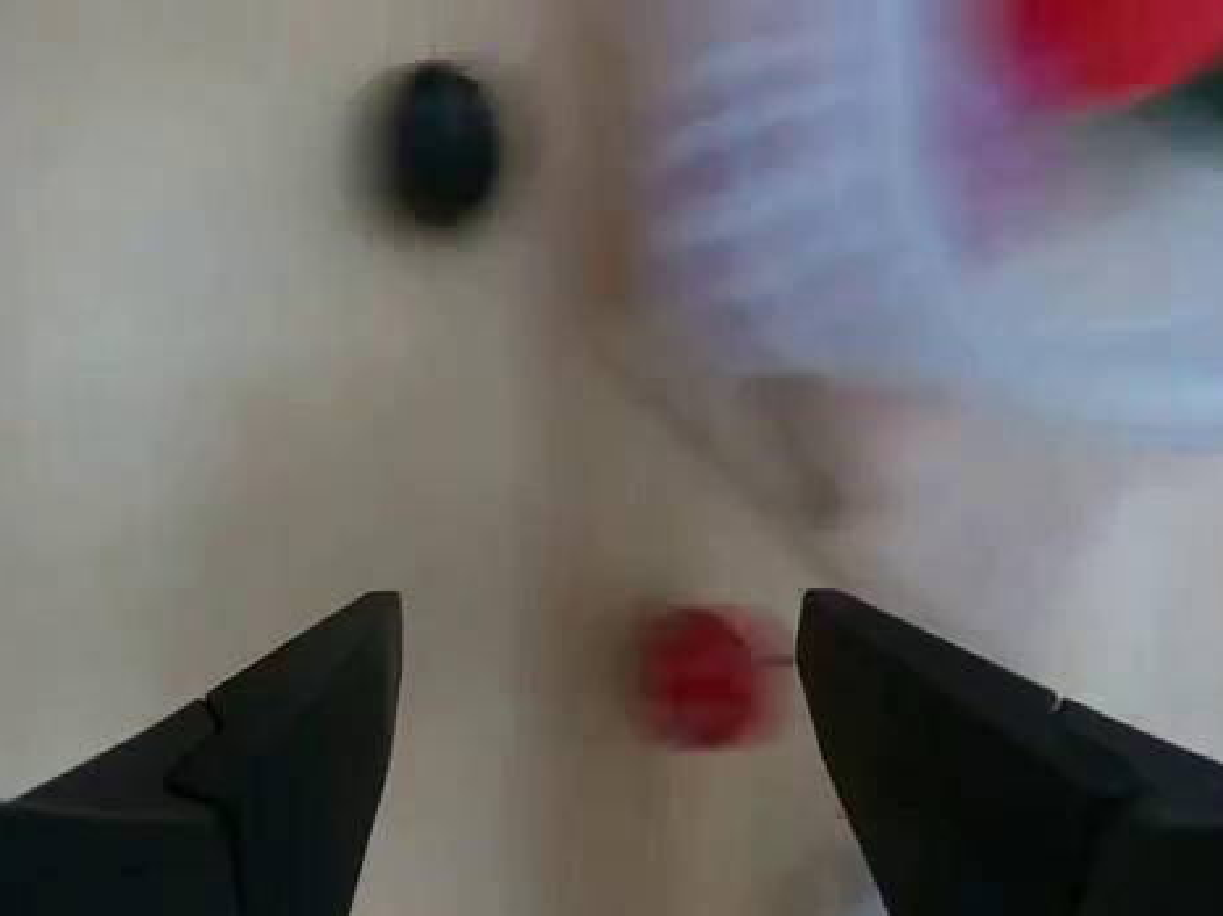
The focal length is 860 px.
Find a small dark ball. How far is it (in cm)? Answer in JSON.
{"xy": [444, 148], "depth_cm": 11.4}
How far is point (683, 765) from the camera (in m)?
0.146
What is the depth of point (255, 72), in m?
0.123
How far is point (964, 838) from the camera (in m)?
0.075
